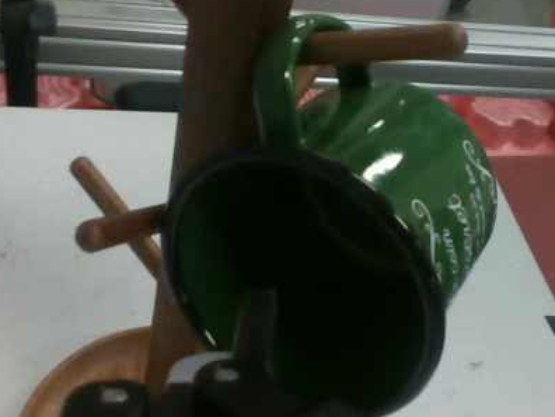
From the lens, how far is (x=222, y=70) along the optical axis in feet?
0.835

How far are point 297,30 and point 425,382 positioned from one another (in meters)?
0.106

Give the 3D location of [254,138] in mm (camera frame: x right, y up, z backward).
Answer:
(-8, 23, -275)

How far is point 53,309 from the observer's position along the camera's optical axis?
506mm

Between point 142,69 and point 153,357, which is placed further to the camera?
point 142,69

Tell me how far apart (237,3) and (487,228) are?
109 mm

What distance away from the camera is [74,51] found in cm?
76.9

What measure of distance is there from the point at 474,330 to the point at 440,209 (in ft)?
1.060

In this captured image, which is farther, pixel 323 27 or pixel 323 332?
pixel 323 332

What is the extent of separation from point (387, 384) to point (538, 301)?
1.155 feet

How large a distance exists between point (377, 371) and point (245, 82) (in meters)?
0.097

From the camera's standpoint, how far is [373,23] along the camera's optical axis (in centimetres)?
86.7

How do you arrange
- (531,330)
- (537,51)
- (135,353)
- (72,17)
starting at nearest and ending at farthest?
(135,353) < (531,330) < (72,17) < (537,51)

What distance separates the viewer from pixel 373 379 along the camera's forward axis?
26.2 cm

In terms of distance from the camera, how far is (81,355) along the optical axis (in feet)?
1.509

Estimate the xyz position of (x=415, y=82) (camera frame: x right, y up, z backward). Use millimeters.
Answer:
(146, 134, -885)

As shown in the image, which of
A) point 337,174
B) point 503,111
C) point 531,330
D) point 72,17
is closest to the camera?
point 337,174

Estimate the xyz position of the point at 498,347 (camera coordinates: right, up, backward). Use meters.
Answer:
(0.140, -0.088, -0.538)

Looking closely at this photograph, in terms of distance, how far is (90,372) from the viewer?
463mm

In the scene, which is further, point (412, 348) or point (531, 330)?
point (531, 330)

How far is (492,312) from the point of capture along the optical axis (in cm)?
55.8

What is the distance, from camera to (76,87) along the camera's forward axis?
98.5 cm

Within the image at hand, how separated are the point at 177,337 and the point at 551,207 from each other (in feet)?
3.154
